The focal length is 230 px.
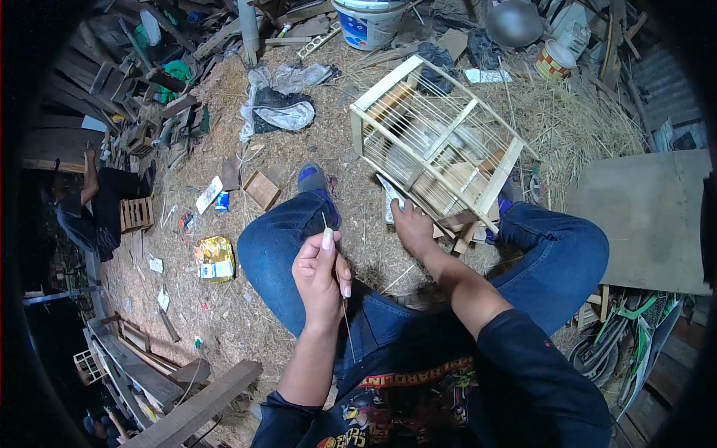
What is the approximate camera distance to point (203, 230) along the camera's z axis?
970mm

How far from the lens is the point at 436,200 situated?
0.565 meters

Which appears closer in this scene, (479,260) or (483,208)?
(483,208)

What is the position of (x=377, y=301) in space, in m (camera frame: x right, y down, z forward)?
(0.022, 0.155, 0.489)

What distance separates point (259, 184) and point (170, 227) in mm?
769

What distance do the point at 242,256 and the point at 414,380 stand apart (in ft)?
1.209

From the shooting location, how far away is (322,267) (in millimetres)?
283

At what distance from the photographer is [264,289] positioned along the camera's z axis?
38.2 centimetres

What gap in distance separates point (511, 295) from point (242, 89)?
1.294 meters

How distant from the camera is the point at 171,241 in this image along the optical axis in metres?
1.024

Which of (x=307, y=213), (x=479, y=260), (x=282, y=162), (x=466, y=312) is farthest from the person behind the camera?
(x=282, y=162)

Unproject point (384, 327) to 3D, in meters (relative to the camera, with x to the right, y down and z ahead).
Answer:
(0.035, 0.201, 0.448)

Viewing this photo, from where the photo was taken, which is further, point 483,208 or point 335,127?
point 335,127

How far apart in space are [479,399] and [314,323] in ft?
0.784

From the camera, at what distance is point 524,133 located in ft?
2.419

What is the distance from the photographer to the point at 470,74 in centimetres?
74.3

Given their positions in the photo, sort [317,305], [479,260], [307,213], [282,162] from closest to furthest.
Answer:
1. [317,305]
2. [307,213]
3. [479,260]
4. [282,162]

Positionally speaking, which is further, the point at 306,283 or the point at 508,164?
the point at 508,164

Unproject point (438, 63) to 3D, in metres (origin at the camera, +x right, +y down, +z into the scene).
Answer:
(0.296, -0.692, 0.735)

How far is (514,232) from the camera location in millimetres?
560

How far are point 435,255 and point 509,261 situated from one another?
0.535m

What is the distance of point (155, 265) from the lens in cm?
107.2

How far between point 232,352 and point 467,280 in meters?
1.182
